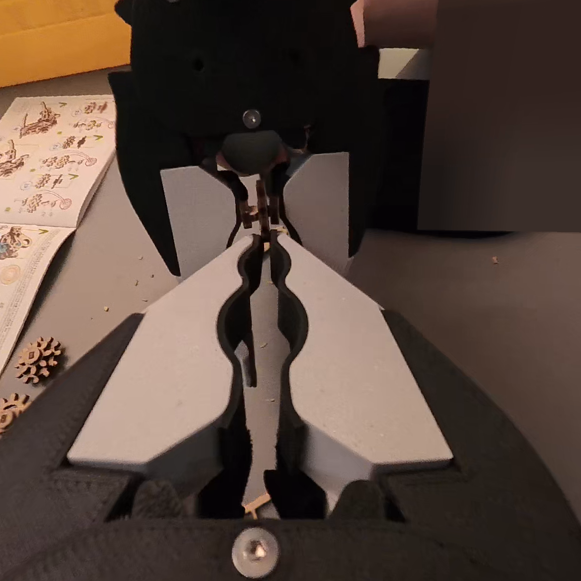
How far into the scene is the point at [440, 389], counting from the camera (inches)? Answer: 3.1 in
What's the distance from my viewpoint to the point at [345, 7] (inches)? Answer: 4.7 in
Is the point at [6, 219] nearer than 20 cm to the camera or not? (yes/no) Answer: no
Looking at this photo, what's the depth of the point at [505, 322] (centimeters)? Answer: 22.3 cm
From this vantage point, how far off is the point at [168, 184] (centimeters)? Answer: 13.8 cm
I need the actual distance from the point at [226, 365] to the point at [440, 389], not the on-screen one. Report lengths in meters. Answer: 0.042 m
